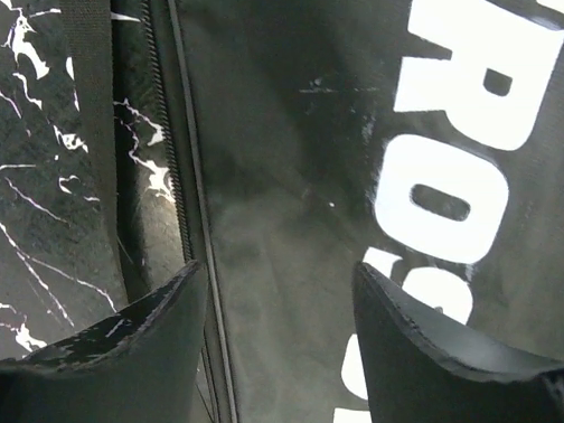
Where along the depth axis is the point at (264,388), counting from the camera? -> 206 mm.
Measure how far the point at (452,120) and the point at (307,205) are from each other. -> 61 mm.
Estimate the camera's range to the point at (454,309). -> 184 mm.
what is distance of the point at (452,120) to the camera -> 155 mm.
